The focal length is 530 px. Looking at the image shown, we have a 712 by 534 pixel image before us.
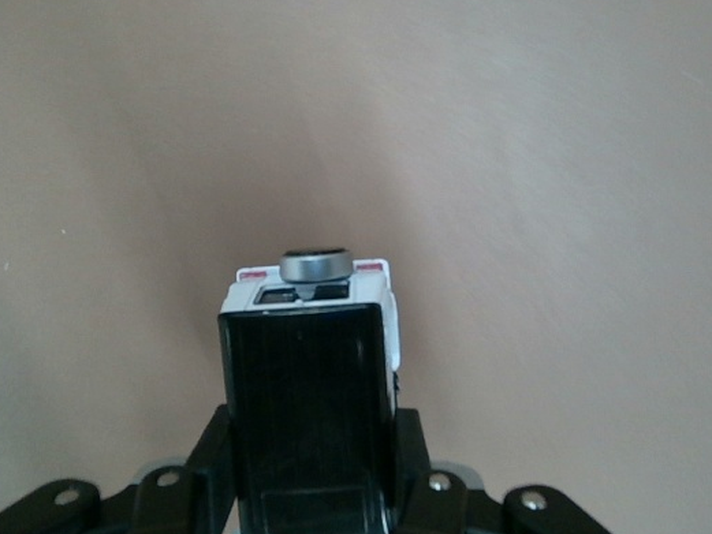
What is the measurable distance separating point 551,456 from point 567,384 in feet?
0.115

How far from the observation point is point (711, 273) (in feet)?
0.733

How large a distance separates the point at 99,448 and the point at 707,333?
0.933ft

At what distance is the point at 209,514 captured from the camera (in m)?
0.125

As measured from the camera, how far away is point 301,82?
8.72 inches

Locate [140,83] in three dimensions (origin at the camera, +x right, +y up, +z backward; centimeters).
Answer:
(-9.4, 8.0, -22.6)

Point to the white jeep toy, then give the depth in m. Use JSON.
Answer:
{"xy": [310, 410], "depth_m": 0.143}

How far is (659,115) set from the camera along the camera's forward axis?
214mm

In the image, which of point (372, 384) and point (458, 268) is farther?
point (458, 268)

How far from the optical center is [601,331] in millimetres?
231

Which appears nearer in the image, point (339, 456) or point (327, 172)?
point (339, 456)

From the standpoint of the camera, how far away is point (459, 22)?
213 mm

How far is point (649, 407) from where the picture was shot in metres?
0.235

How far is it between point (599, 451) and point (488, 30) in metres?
0.191

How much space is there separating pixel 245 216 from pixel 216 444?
119 millimetres

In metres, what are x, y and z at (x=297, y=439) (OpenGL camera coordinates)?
(-0.016, -0.046, -0.144)

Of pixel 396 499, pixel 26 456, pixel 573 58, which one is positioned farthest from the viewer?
pixel 26 456

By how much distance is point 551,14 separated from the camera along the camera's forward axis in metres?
0.210
